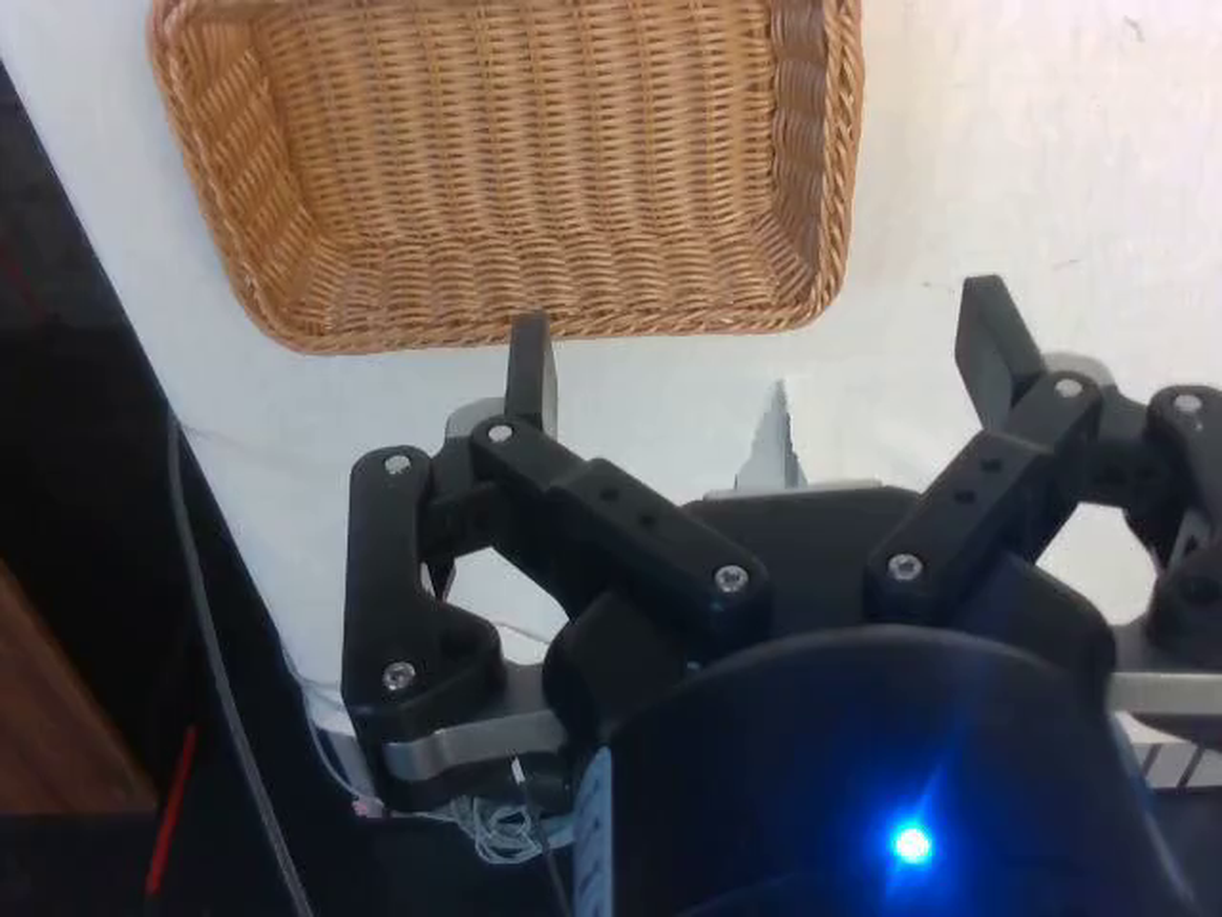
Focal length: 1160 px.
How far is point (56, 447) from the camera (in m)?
1.476
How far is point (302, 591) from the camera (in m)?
0.836
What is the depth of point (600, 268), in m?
0.609
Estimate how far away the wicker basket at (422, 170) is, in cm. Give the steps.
Physical span ≈ 29.9 cm
Edges: (193, 176), (852, 176)
Apparent span = 852 - 193 = 659 px
Distance = focal length · physical span / apparent span = 1160 · 29.9 / 659 = 52.6 cm
